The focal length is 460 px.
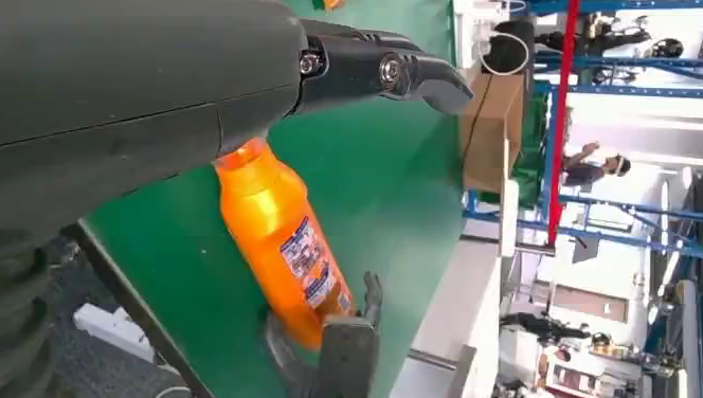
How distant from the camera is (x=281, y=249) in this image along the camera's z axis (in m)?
0.414

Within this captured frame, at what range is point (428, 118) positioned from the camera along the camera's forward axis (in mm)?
840

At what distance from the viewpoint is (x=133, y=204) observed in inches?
13.34

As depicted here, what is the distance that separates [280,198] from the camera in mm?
399

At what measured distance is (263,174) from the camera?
388mm
